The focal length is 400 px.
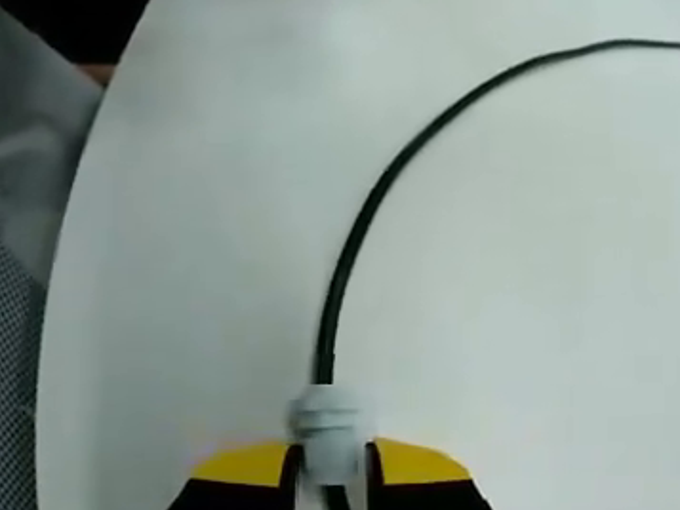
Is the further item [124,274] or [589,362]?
[124,274]

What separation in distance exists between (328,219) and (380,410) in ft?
0.276

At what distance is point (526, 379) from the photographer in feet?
0.438

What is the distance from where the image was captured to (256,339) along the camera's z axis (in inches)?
5.94

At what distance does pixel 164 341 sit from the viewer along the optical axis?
153 mm

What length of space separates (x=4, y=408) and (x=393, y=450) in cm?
19.8

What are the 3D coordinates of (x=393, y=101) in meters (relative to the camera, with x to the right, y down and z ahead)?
(0.031, -0.086, 0.215)

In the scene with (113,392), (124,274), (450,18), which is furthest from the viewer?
(450,18)

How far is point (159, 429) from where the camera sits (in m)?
0.134

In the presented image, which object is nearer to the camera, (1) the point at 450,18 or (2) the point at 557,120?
(2) the point at 557,120

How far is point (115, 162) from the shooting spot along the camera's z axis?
213mm

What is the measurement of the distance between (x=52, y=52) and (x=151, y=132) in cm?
13.1

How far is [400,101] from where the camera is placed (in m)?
0.214

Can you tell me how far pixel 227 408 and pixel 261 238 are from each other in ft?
0.243

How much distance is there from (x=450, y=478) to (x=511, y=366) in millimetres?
67

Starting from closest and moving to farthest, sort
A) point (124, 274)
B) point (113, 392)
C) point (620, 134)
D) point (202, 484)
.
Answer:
point (202, 484) → point (113, 392) → point (124, 274) → point (620, 134)

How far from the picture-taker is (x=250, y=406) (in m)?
0.137

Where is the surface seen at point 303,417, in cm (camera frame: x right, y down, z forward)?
(-1.1, 5.0, 11.7)

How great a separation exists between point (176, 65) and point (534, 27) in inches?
11.12

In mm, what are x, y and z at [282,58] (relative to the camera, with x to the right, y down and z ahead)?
(-37, -134, 249)

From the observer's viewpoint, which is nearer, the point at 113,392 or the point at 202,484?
the point at 202,484

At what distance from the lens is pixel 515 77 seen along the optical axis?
8.75 inches

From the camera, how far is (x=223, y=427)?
0.134m
